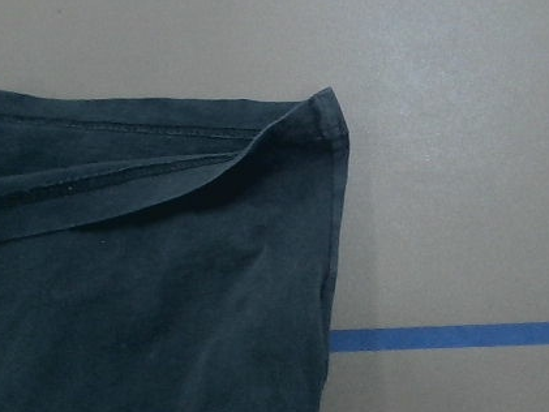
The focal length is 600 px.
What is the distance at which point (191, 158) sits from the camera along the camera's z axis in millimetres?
302

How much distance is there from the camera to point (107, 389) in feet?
0.875

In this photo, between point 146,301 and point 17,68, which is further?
point 17,68

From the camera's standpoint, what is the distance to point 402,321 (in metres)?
0.270

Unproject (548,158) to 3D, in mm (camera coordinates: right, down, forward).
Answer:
(136, -24, 291)

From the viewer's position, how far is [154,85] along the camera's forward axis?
32.4cm

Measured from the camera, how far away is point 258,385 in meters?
0.259

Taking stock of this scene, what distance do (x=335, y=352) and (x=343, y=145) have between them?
0.333 feet

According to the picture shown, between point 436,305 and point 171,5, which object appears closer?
point 436,305

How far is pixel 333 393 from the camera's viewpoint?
0.261 m

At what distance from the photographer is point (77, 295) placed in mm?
281

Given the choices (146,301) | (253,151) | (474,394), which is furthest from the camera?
(253,151)

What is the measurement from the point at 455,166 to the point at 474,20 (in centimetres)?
8.9

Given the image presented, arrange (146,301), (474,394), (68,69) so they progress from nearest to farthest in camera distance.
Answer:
1. (474,394)
2. (146,301)
3. (68,69)

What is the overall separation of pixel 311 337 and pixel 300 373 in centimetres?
1.6

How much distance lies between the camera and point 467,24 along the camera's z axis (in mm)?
323

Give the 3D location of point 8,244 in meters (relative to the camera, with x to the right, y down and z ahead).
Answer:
(-0.126, 0.018, 0.296)

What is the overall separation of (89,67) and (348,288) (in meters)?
0.182

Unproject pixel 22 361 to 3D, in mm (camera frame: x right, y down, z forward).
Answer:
(-110, 69, 272)

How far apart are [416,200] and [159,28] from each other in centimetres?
16.9

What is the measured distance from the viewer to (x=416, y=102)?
1.011 feet

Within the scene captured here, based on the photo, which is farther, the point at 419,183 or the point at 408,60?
the point at 408,60

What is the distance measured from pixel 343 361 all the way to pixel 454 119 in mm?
135
